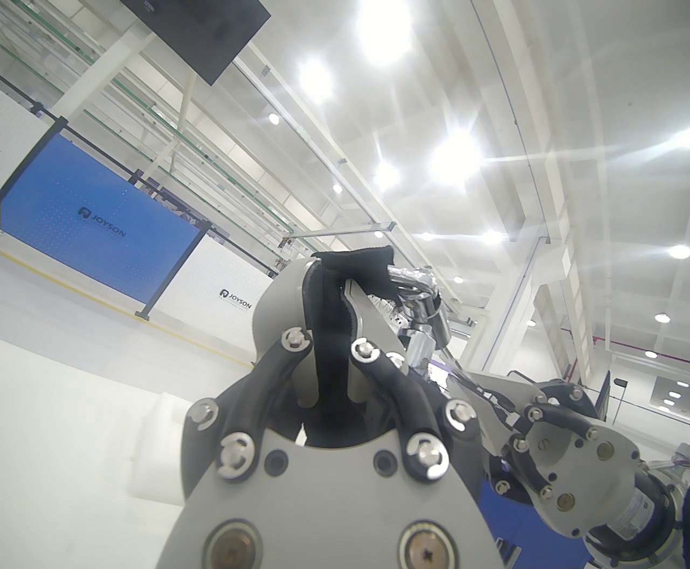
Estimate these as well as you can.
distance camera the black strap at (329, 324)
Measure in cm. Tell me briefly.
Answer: The black strap at (329, 324) sits 13 cm from the camera.
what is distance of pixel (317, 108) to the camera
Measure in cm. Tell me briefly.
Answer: Along the camera's viewing axis, pixel (317, 108) is 417 cm out.
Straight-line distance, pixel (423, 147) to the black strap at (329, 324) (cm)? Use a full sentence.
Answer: Measured in 3D, the distance from pixel (423, 147) to the black strap at (329, 324) is 468 cm.
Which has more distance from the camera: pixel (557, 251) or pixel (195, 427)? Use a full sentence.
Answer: In terms of distance to the camera, between pixel (195, 427) and pixel (557, 251) the larger belongs to pixel (557, 251).
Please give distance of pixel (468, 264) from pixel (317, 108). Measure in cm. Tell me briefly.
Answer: Straight-line distance, pixel (468, 264) to pixel (317, 108): 428 cm.
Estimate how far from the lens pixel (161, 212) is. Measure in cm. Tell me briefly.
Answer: Measured from the camera, pixel (161, 212) is 250 cm away.
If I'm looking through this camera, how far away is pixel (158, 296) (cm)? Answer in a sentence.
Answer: The distance from the camera to pixel (158, 296) comes out to 264 cm.
